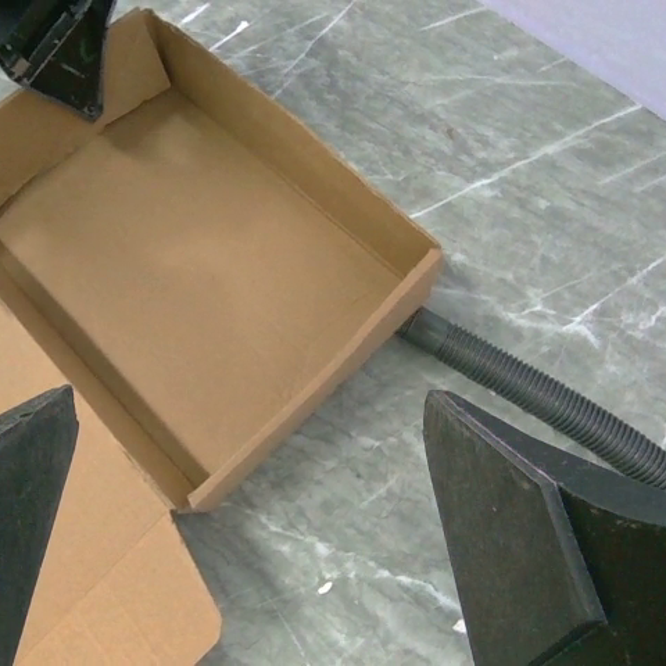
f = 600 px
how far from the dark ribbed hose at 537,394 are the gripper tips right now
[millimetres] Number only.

254

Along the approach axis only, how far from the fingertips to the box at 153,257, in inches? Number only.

8.4

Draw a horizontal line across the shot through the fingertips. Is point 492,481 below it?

yes

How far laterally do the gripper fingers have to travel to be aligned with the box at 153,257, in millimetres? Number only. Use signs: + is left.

75

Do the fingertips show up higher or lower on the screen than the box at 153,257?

lower

